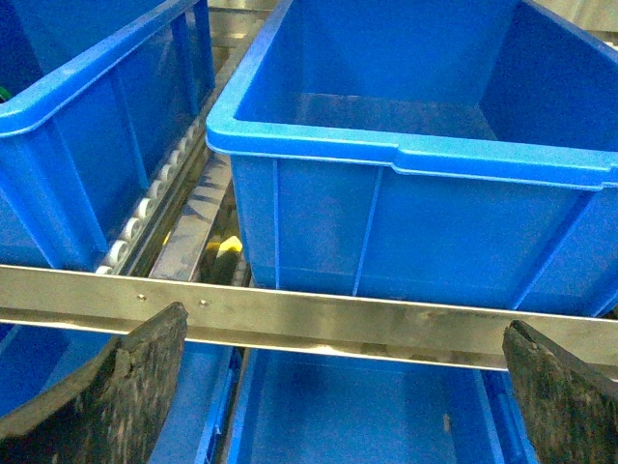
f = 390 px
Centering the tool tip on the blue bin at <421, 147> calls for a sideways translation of 52 mm to the right.
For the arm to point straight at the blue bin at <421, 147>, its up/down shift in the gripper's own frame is 7 mm up.
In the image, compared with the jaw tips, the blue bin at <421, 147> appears higher.
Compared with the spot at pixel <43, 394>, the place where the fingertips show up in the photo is higher.
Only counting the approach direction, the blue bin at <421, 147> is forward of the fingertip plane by 130 mm.
